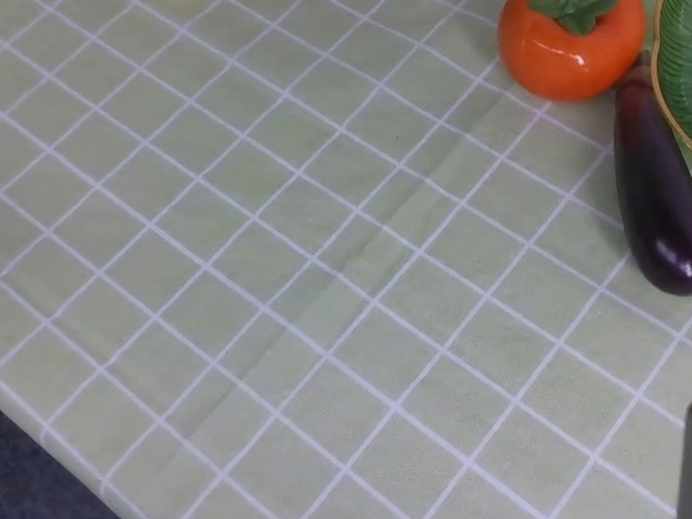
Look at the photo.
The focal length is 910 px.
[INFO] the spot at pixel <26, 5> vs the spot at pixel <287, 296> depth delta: 16.0 cm
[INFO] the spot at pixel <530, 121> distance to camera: 54.5 cm
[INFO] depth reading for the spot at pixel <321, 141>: 56.8 cm
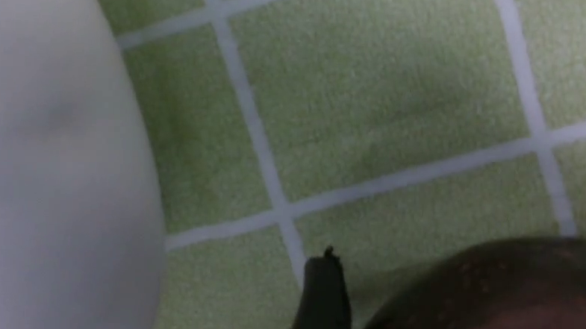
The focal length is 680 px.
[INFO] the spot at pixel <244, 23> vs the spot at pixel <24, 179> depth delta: 4.0 cm
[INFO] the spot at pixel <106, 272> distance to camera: 9.4 cm
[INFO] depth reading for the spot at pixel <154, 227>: 10.3 cm
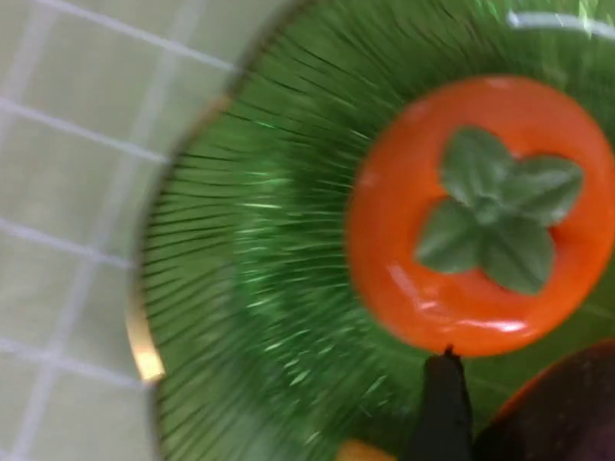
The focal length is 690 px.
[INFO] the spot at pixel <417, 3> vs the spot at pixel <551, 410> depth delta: 13.8 cm
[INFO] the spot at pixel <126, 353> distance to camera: 26.8 cm
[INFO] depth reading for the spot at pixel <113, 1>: 26.7 cm
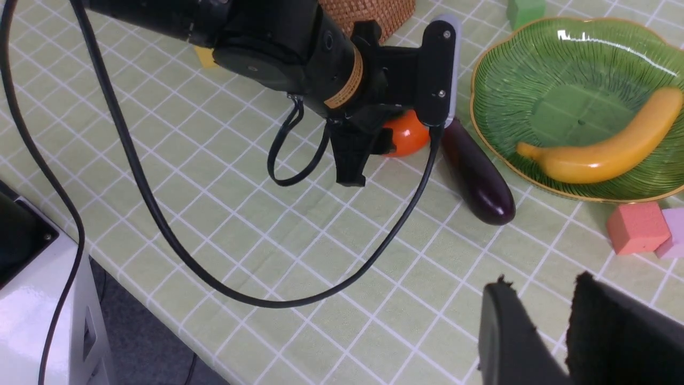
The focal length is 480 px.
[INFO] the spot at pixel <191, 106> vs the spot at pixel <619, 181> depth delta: 12.5 cm
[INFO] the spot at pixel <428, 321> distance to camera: 44.8 cm
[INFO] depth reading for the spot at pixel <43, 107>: 64.8 cm
